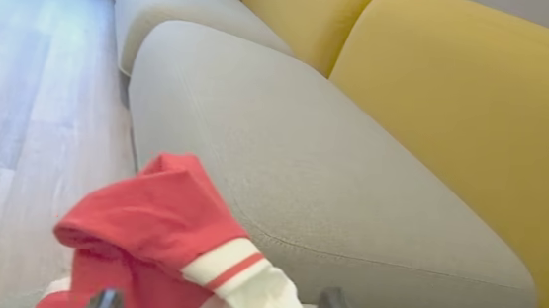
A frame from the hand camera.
From where this photo was taken, how far away is point x=235, y=103?

Point x=235, y=103 sits 3.1 feet from the camera.

Measure point x=85, y=28 to point x=26, y=1, straight line.

From point x=85, y=28 to point x=26, y=1 it is 1.1 feet.

What's the z-distance of point x=26, y=1 from the camera?

The camera sees point x=26, y=1 at a depth of 7.8 feet.

Give the depth of point x=384, y=91 relative to the camera.

Along the camera's viewing axis, point x=384, y=91 is 4.6 feet out.

Quick one: point x=91, y=80 nearer the lens than point x=181, y=86?

No

Roughly how far is point x=384, y=91 from point x=214, y=123 in the actual scene?

Point x=384, y=91 and point x=214, y=123 sit about 2.3 feet from each other.

Depth-wise, point x=214, y=123 or point x=85, y=28: which comes first?

Comparing how far point x=214, y=123 and point x=85, y=28 are from the camera, the nearer is point x=214, y=123.

Could you work out the distance between point x=181, y=86 and point x=91, y=80?

The distance separating point x=181, y=86 and point x=91, y=80 is roughly 3.0 feet.

